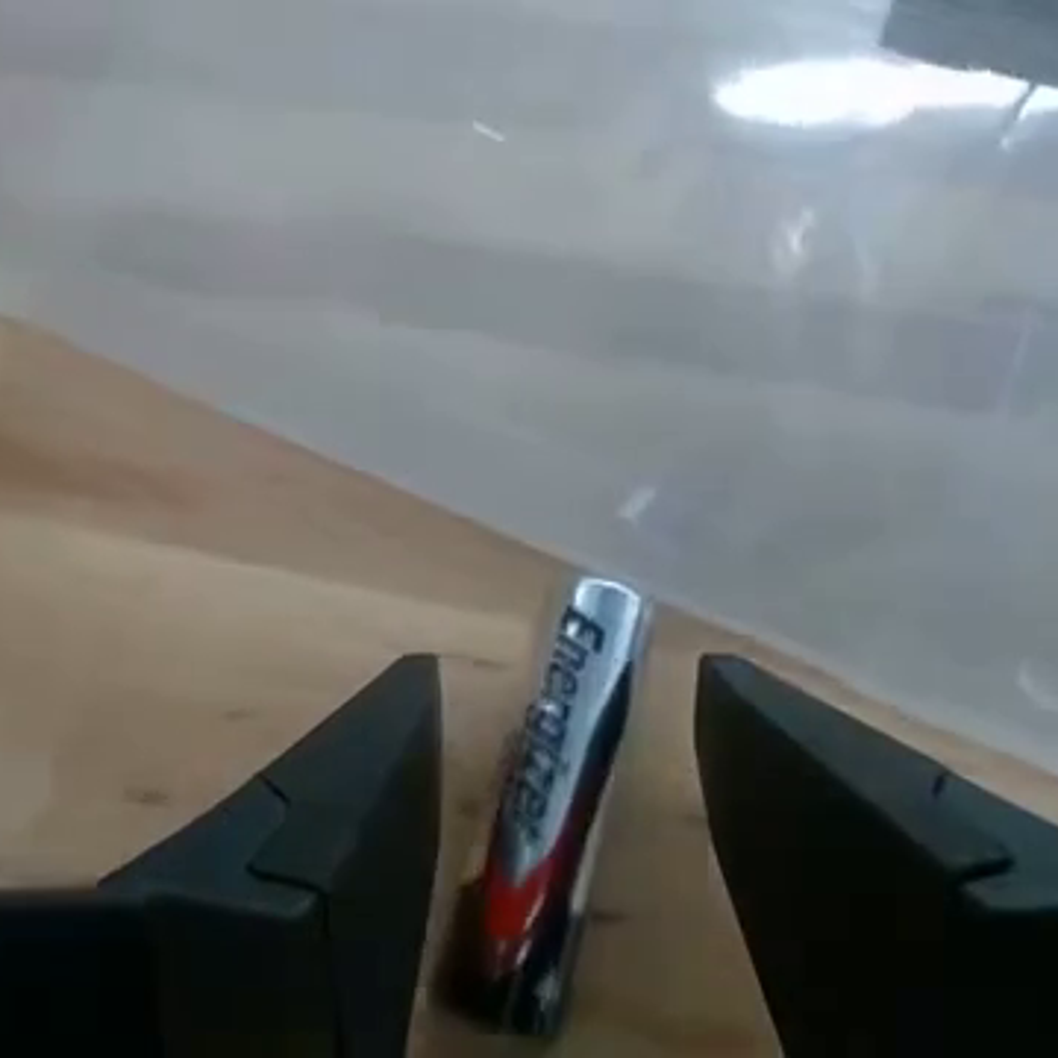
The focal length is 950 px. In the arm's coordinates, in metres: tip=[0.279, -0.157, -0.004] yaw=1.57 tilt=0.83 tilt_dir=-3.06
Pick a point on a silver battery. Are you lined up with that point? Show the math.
Silver battery: pixel (545, 771)
Where the gripper would land if lowered straight down: (584, 696)
Gap right in the image: about -0.005 m
Gap up in the image: about -0.008 m
Image right, in the arm's axes = (cos(yaw), sin(yaw)) = (cos(1.57), sin(1.57)) = (0.001, 1.000)
Image up, in the arm's axes = (-sin(yaw), cos(yaw)) = (-1.000, 0.001)
Move = gap right * image right + gap up * image up = -0.005 * (0.001, 1.000) + (-0.008) * (-1.000, 0.001) = (0.008, -0.005) m
Goal = tip + move = (0.279, -0.157) + (0.008, -0.005) = (0.287, -0.162) m
Distance to move = sqrt(0.008^2 + (-0.005)^2) = 0.009 m
Lined up (within 0.02 m)? 0.009 < 0.02, so yes
